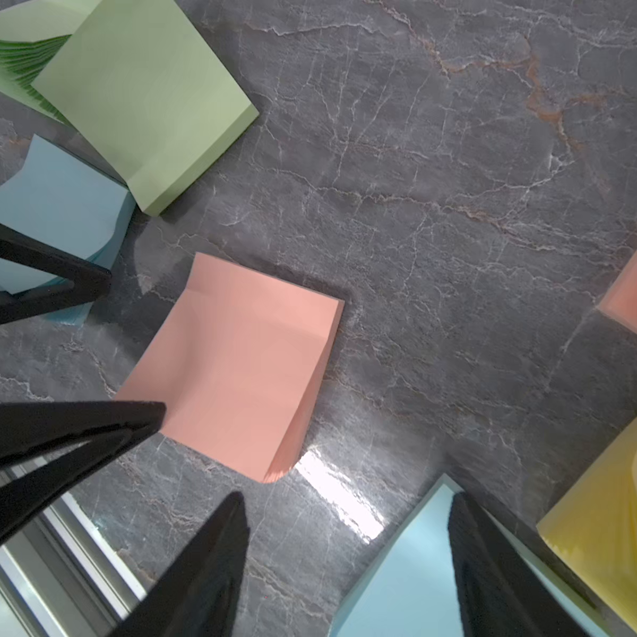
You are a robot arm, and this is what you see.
need to line up on the blue page at <58, 202>, how much each way
I need it in cm. Reply in plain English.
Shift 16.5 centimeters left and 4.8 centimeters up.

What's the approach distance from the fingertips to the blue page at <58, 202>? I need it in cm. Reply in plain English.
14.3 centimeters ahead.

The green page at <136, 78> left of the gripper? Yes or no?
yes

What's the distance to the green page at <136, 78> from the camera position? I need it in cm. Reply in plain English.
I'd estimate 18.0 centimeters.

